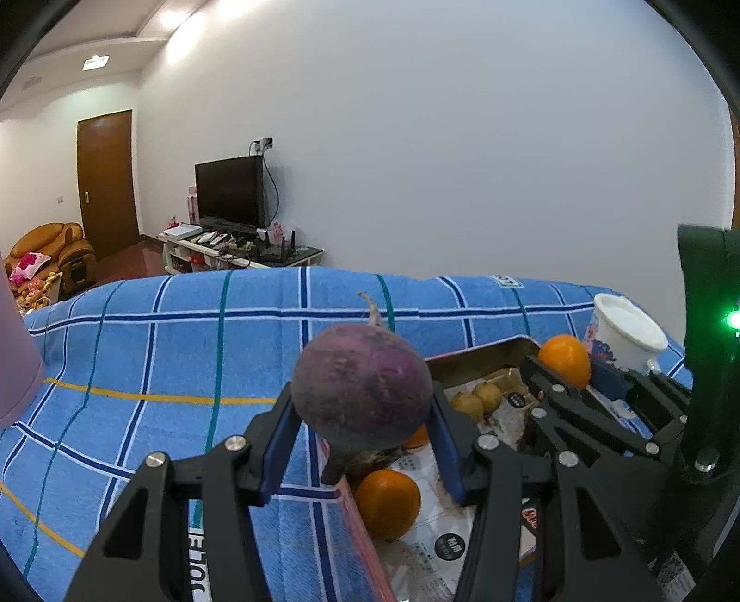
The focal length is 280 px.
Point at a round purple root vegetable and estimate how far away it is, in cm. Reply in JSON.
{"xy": [360, 387], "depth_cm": 8.1}
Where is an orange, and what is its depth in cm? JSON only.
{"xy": [564, 354], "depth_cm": 13.5}
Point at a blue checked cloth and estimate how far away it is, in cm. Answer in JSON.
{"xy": [170, 364], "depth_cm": 21.3}
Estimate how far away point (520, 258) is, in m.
1.02
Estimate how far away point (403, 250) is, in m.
1.29
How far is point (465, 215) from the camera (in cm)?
107.0
